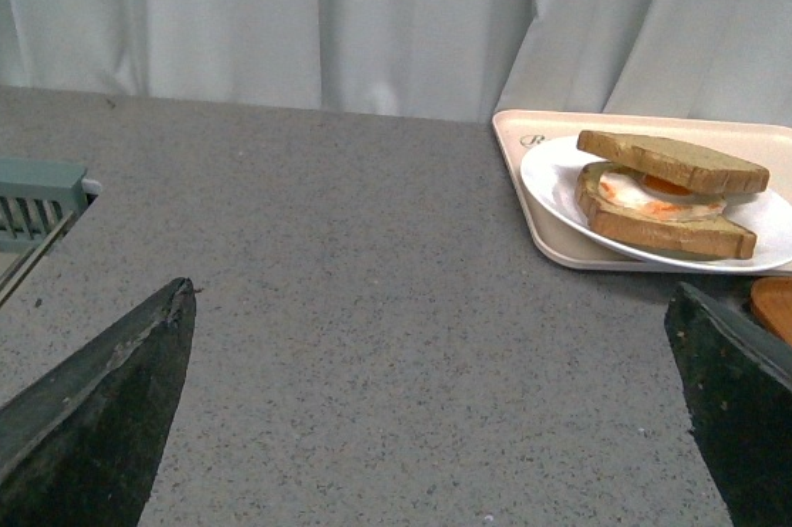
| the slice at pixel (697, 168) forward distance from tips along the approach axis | 30.7 cm |
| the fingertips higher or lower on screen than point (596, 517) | higher |
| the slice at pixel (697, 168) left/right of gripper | right |
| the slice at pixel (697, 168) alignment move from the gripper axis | right 24.0 cm, down 13.3 cm |
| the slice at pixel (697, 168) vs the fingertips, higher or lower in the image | higher |
